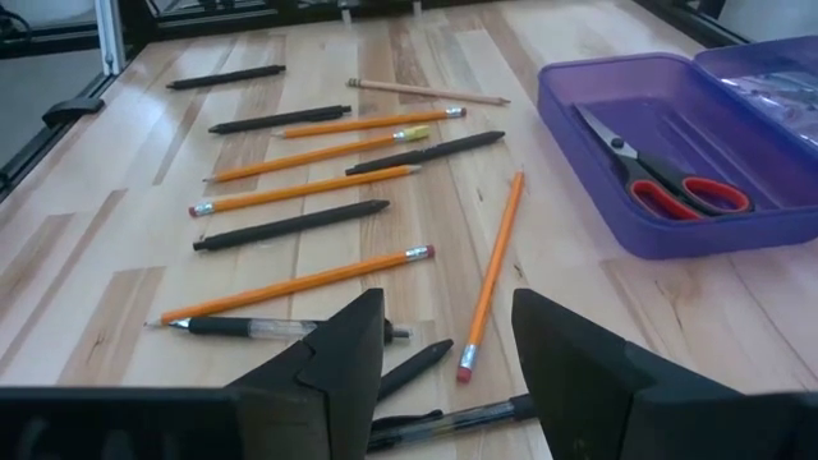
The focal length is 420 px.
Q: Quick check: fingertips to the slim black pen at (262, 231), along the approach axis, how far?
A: approx. 18.5 centimetres
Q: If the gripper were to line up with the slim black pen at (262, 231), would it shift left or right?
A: left
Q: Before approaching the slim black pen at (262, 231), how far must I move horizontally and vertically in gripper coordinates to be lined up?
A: left 11.8 centimetres; down 4.9 centimetres
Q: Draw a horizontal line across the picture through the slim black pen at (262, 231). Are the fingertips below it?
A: yes
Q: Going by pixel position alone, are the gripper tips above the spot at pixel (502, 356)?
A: yes
